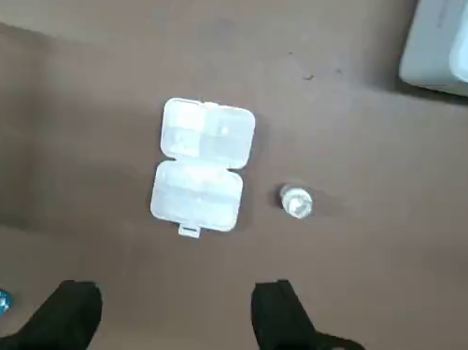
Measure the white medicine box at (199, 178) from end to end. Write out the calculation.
Real size ≈ 16.4 cm
Edge pixels: (191, 237), (211, 103)
Apparent size = sqrt((211 - 191)^2 + (237 - 103)^2) = 135 px
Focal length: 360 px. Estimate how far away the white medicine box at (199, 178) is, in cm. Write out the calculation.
Depth = focal length * real size / apparent size = 360 * 16.4 / 135 = 43.7 cm
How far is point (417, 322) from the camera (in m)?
0.481
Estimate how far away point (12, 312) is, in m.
0.540
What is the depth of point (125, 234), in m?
0.498
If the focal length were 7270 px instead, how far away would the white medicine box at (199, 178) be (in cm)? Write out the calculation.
Depth = focal length * real size / apparent size = 7270 * 16.4 / 135 = 883.2 cm
